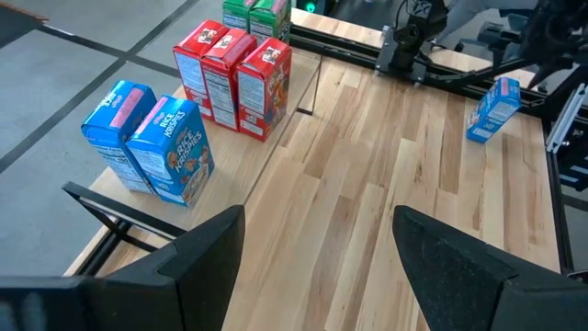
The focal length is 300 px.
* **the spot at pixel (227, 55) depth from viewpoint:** 360 millimetres
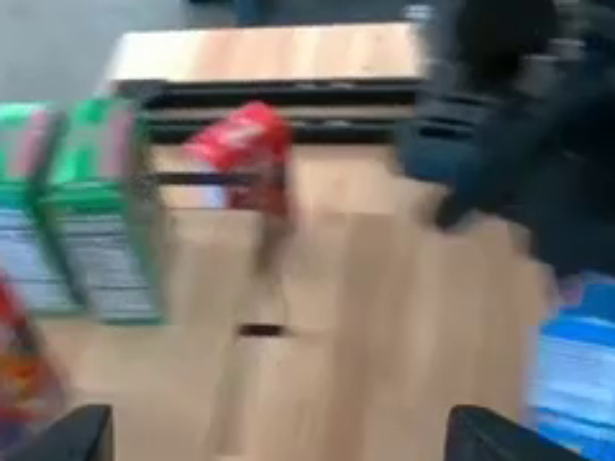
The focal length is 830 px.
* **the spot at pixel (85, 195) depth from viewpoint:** 425 millimetres
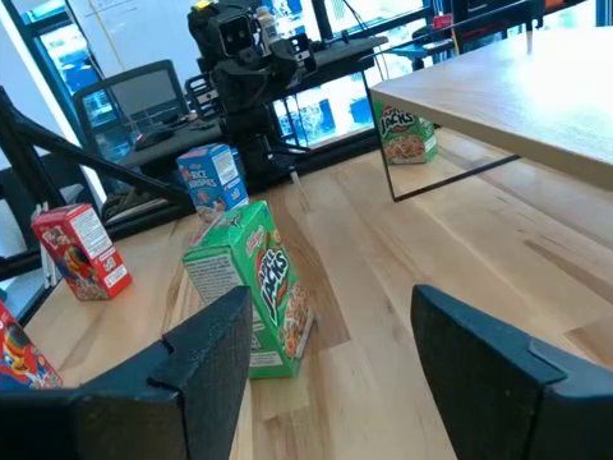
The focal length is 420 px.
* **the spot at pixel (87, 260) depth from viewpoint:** 513 millimetres
